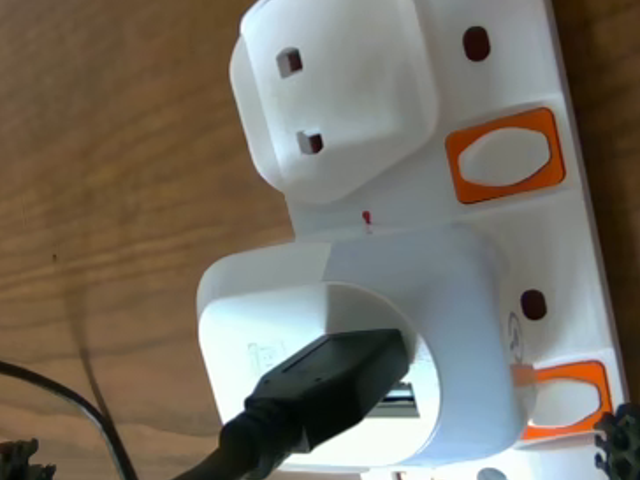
Teleop here — fingers closer to the white plug at (331, 67) or the black plug at (320, 392)?
=> black plug
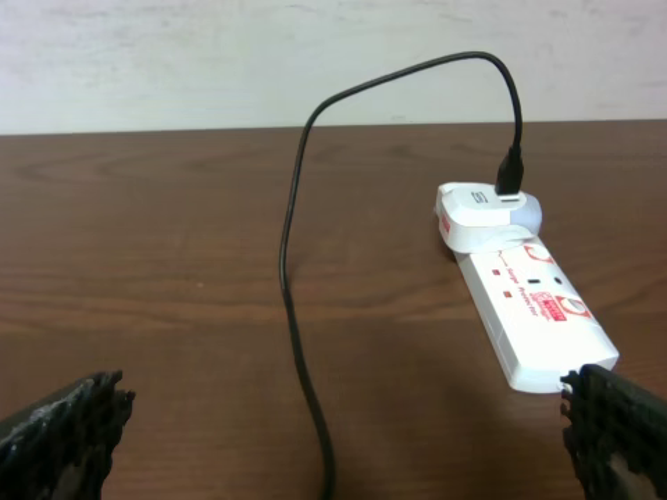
Teleop here — fingers closer to the white adapter at (548, 335) or the black plug?
=> white adapter
